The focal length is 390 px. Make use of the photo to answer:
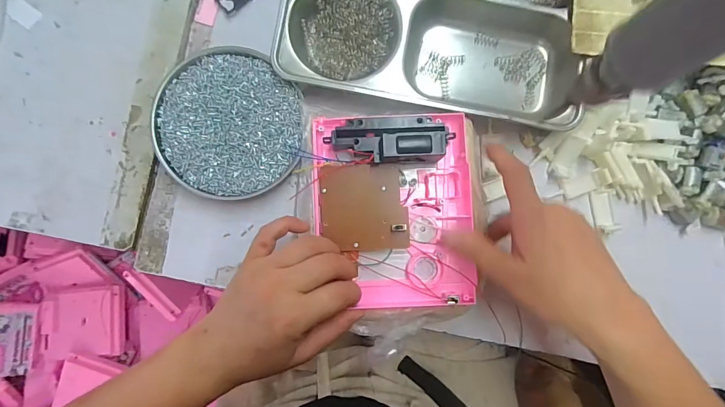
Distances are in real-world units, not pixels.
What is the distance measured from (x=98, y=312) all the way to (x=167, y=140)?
1.854 ft

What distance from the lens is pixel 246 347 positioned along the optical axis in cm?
27.1

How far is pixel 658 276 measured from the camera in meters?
0.388

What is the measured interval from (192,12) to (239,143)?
13.7 centimetres

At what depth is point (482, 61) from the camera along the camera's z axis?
38.3 cm

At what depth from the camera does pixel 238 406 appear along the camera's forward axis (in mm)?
447

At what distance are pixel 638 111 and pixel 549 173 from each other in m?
0.095

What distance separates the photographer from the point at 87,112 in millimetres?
353

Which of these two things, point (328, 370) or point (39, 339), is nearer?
point (328, 370)

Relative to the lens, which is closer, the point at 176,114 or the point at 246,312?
the point at 246,312

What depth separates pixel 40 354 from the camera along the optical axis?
724 mm

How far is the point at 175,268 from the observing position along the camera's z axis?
36.0 centimetres

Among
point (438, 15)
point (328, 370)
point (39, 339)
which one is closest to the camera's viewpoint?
point (438, 15)

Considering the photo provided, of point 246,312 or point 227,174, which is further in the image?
point 227,174

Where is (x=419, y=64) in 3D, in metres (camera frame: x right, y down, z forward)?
(0.055, -0.134, 0.372)

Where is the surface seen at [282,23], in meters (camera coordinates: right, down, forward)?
(-0.071, -0.158, 0.338)

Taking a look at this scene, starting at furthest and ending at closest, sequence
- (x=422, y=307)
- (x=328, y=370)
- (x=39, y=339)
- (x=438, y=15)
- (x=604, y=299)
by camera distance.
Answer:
1. (x=39, y=339)
2. (x=328, y=370)
3. (x=438, y=15)
4. (x=422, y=307)
5. (x=604, y=299)

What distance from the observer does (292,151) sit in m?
0.350

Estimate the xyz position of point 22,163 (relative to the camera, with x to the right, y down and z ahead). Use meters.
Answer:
(-0.305, -0.036, 0.345)

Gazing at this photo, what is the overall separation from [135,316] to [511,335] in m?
0.729

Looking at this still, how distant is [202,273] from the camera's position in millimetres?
360

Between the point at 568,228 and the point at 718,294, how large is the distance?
0.245 meters

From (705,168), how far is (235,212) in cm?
44.4
